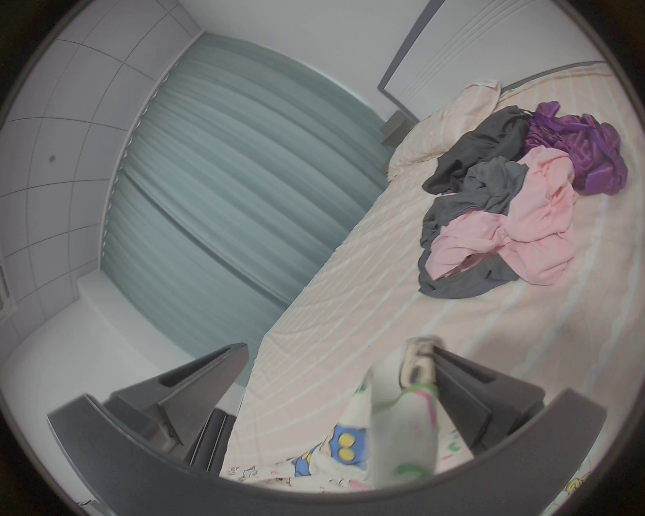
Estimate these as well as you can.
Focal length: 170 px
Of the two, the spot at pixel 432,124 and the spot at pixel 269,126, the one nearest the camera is the spot at pixel 432,124.
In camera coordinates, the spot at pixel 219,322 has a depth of 1.586 meters.
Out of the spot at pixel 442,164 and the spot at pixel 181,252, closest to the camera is the spot at pixel 442,164.
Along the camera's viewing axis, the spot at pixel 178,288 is 1.483 meters out.
